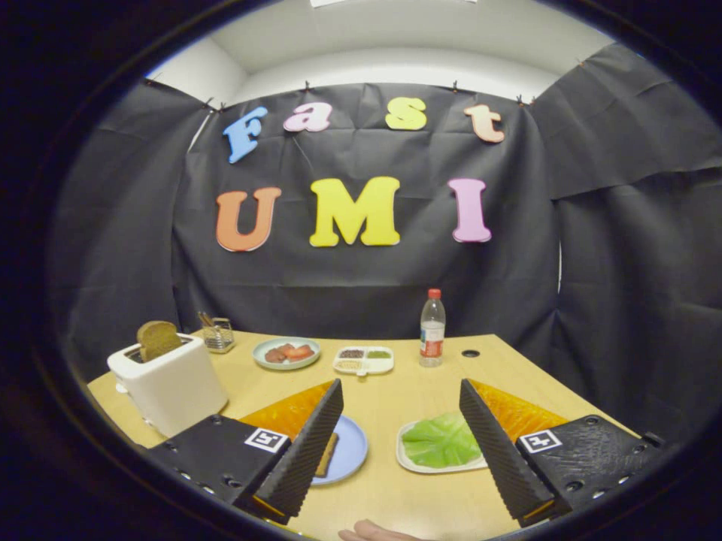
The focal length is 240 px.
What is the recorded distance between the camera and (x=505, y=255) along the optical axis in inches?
34.14

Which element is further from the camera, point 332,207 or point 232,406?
point 332,207

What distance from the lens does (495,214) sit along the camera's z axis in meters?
0.860

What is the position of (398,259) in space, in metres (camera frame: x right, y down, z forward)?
(0.145, -0.048, 0.925)

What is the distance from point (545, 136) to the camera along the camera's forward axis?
74.4cm

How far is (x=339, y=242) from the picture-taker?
0.948 metres

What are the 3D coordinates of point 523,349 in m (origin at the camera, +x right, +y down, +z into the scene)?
(0.703, 0.407, 0.841)

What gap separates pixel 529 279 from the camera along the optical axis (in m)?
0.828

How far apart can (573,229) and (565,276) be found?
234mm

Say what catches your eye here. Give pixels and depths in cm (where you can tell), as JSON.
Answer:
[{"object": "small glass holder", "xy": [217, 333]}, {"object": "water bottle", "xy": [432, 329]}, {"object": "blue plate", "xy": [348, 451], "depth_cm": 25.5}, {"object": "green leaf", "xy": [441, 442], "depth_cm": 25.6}, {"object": "white divided dish", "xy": [364, 360], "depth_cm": 60.4}, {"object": "white toaster", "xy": [168, 383]}]

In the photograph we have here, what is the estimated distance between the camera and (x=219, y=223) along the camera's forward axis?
964 mm

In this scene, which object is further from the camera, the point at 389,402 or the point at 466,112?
the point at 466,112

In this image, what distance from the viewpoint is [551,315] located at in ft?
2.563

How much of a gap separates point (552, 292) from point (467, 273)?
405 mm

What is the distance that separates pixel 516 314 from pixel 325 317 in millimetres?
796

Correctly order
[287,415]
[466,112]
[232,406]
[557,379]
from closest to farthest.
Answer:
[287,415], [232,406], [557,379], [466,112]

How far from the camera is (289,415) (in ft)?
0.306

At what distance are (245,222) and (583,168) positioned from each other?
1453 millimetres
